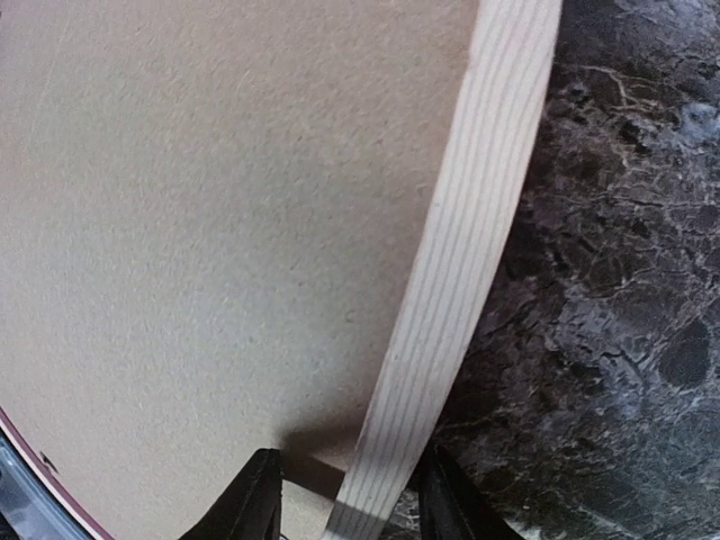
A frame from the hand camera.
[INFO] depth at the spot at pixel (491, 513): 60 millimetres
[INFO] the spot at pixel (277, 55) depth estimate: 87 millimetres
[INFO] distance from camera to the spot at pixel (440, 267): 75 millimetres
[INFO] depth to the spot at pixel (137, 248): 112 millimetres
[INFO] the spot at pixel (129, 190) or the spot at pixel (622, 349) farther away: the spot at pixel (129, 190)
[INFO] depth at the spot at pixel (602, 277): 73 millimetres
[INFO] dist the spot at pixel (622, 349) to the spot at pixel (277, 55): 111 millimetres
